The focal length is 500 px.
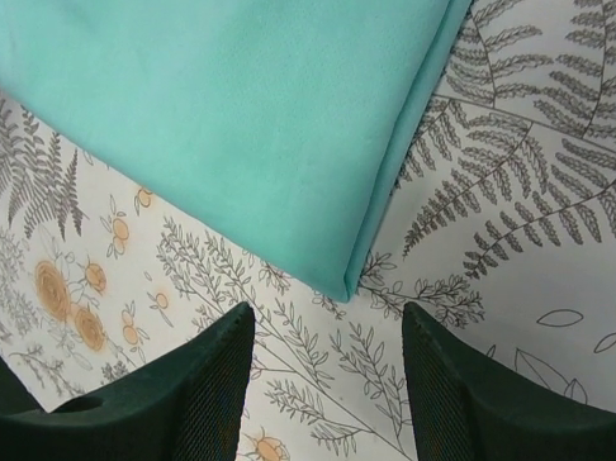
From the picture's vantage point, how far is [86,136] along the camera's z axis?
0.23 metres

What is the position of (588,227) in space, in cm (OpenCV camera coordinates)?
(7.5, -0.1, 12.9)

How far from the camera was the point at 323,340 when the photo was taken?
0.19 metres

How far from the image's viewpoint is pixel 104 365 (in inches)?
11.91

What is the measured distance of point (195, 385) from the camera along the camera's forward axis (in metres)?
0.09

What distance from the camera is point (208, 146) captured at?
19.2 cm

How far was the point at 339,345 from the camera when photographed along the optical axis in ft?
0.62

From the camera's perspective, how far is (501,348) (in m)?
0.15

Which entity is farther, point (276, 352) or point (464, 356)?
point (276, 352)

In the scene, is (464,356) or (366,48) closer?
(464,356)

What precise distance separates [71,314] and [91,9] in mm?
184

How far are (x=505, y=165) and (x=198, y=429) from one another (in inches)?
4.16

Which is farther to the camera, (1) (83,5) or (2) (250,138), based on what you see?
(1) (83,5)

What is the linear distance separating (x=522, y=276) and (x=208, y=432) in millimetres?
98

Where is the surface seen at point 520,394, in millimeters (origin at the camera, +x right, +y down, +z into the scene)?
(34, 26, 78)

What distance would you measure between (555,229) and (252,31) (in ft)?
0.38

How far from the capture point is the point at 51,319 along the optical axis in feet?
1.08

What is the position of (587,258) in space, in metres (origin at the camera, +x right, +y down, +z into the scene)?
(0.076, 0.008, 0.131)

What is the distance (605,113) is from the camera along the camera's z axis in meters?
0.12

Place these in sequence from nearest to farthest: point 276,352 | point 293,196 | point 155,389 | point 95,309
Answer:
1. point 155,389
2. point 293,196
3. point 276,352
4. point 95,309

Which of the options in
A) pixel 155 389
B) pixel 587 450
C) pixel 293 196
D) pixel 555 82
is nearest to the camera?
pixel 587 450

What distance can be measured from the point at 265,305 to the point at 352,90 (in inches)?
3.83
